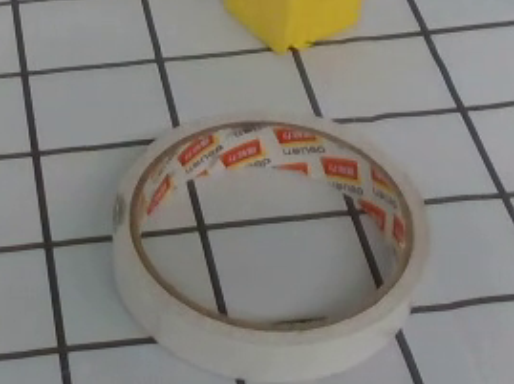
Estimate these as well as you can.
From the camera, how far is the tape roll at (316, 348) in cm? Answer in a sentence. The picture puts the tape roll at (316, 348) at a depth of 33.0 cm.
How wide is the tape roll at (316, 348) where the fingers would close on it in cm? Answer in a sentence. The span of the tape roll at (316, 348) from edge to edge is 9.4 cm.
